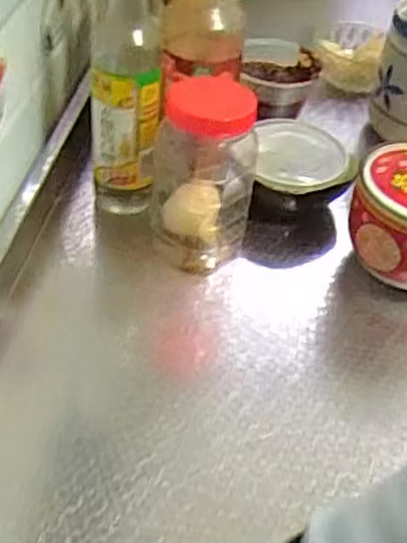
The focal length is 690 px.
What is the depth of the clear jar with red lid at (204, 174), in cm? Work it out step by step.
Opposite edges: (208, 76), (200, 273)
Real size ≈ 16.9 cm
Size in pixels = √((208 - 200)² + (273 - 76)²) = 197 px
Distance = focal length × real size / size in pixels = 690 × 16.9 / 197 = 59.2 cm
